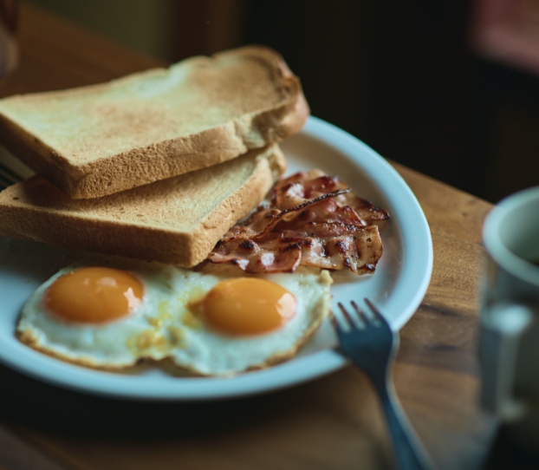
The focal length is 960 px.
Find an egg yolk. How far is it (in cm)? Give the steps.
Pixel: (94, 295)
Opposite edges: (44, 299), (143, 290)
Size in the image = √((143 − 44)² + (299 − 290)²) = 99 px
True size ≈ 4.2 cm
Distance from the camera = focal length × true size / size in the image = 960 × 4.2 / 99 = 40.7 cm
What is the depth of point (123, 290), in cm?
41.1
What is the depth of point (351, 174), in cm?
51.8
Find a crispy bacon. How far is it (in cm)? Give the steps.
Pixel: (306, 229)
Opposite edges: (217, 243), (387, 217)
Size in the image = √((387 − 217)² + (243 − 217)²) = 172 px
True size ≈ 8.2 cm
Distance from the camera = focal length × true size / size in the image = 960 × 8.2 / 172 = 45.8 cm
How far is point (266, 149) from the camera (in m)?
0.52
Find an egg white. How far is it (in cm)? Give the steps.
Pixel: (176, 323)
Opposite edges: (17, 330), (324, 317)
Size in the image = √((324 − 17)² + (330 − 317)²) = 307 px
True size ≈ 12.7 cm
Distance from the camera = focal length × true size / size in the image = 960 × 12.7 / 307 = 39.7 cm
